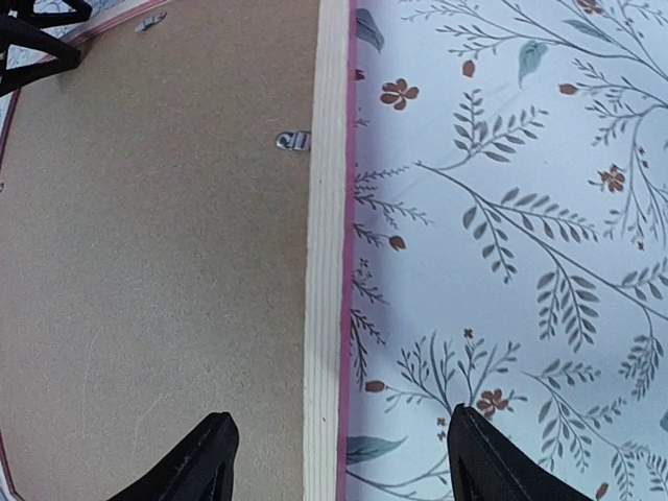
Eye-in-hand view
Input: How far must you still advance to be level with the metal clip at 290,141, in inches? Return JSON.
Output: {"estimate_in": 3.9}
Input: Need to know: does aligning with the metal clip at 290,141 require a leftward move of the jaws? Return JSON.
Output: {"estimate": true}
